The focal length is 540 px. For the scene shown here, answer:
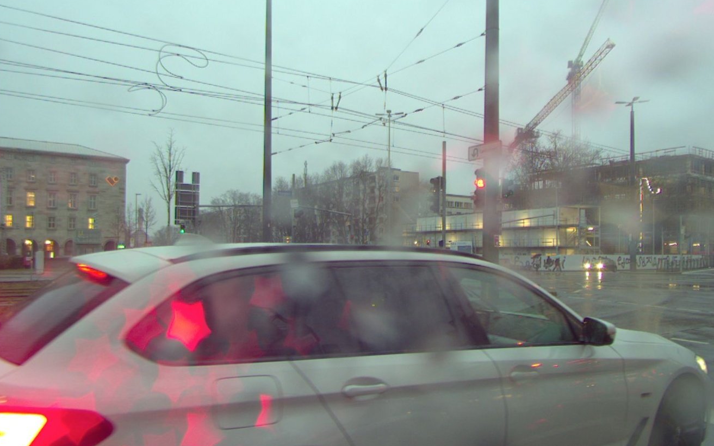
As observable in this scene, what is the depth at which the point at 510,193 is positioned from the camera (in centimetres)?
1539

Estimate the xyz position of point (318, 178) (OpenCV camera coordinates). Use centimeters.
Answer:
(-177, -188, 2382)

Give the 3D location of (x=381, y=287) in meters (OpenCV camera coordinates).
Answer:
(0.11, 0.30, 2.62)

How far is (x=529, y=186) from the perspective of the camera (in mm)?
15302

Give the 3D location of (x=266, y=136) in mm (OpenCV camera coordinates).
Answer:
(-4397, -3994, 25543)

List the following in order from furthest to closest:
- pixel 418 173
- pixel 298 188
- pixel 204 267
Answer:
pixel 298 188, pixel 418 173, pixel 204 267

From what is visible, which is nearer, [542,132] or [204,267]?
[204,267]

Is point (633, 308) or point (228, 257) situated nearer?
point (228, 257)

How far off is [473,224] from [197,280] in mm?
14193

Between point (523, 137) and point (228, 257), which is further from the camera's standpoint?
point (523, 137)

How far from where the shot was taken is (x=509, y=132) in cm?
1528

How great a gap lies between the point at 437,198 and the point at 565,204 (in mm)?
67999

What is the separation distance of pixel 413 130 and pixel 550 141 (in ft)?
12.1

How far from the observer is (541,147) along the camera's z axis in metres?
15.0

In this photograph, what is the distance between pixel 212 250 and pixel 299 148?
70.8 feet

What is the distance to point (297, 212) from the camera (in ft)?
78.0

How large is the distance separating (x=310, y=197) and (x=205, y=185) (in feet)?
70.1

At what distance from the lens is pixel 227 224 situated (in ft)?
7.62

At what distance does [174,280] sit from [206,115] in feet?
2.40

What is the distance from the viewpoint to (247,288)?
224 cm

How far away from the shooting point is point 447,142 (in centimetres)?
1580

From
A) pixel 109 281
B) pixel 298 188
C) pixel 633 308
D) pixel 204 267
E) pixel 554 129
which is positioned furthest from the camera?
pixel 298 188

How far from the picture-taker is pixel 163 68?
1.97 m
